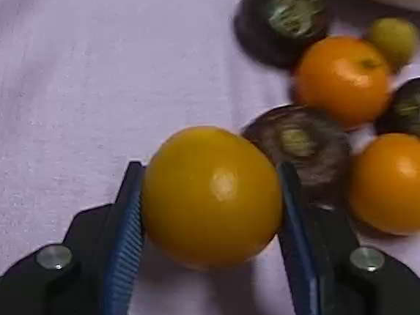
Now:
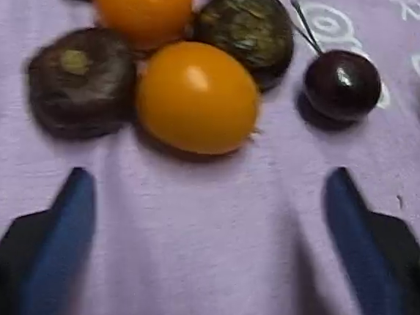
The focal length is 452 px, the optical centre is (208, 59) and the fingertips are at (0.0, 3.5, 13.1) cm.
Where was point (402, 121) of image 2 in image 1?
out of view
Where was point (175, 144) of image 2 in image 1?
[375, 225]
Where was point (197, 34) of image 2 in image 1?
[391, 121]
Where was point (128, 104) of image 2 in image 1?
[344, 186]
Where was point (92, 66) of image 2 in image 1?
[317, 149]
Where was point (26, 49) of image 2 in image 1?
[222, 113]
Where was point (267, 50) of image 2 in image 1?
out of view
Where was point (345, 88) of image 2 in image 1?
out of view
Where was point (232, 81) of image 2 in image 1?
out of view
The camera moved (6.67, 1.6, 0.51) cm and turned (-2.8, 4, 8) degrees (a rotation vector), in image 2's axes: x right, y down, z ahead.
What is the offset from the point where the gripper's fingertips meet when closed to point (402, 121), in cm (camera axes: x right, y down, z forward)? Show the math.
Same point in image 1: out of view, so can't triangulate
Depth ≈ 17.6 cm
Right of the camera ≈ 8.1 cm
Down from the camera ≈ 2.6 cm
From the fingertips = (right, down, depth) − fingertips = (8.1, 2.6, 17.6) − (0.0, 3.5, 13.1) = (8.1, -0.9, 4.5) cm
Between the fingers? no
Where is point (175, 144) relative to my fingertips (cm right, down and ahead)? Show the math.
Same point in image 1: (375, 225)
Lens distortion: too large to triangulate
Depth ≈ 14.2 cm
Right of the camera = (x − centre x) × depth / focal length = (175 − 208) × 14.2 / 452 = -1.0 cm
Down from the camera = (y − centre y) × depth / focal length = (144 − 59) × 14.2 / 452 = 2.7 cm
From the fingertips = (right, down, depth) − fingertips = (-1.0, 2.7, 14.2) − (0.0, 3.5, 13.1) = (-1.0, -0.8, 1.1) cm
Between the fingers? maybe
